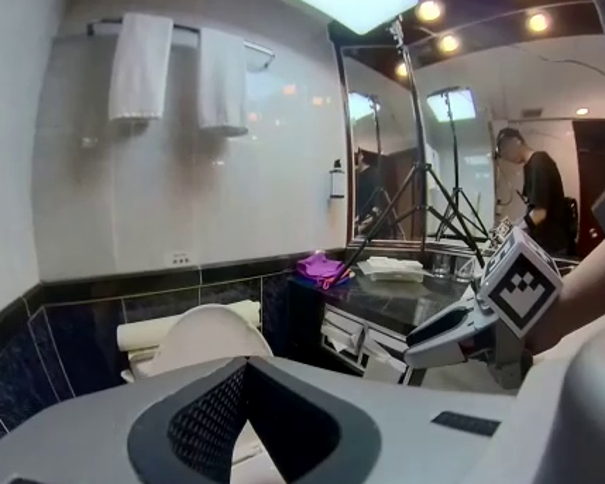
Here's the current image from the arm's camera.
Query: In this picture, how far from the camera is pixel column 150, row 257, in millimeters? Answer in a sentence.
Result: Measured from the camera, pixel column 150, row 257 is 484 mm away.
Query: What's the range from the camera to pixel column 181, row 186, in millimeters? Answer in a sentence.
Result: Seen from the camera, pixel column 181, row 186 lies at a depth of 528 mm.
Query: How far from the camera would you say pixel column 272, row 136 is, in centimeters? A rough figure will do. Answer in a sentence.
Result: Pixel column 272, row 136 has a depth from the camera of 72 cm.
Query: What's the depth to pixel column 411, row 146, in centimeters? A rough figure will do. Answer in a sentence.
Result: From the lens, pixel column 411, row 146 is about 126 cm away.
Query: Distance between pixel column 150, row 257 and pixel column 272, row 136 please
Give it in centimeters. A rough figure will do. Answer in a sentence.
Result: distance from pixel column 150, row 257 to pixel column 272, row 136 is roughly 58 cm
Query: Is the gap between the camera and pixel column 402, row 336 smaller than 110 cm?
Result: yep
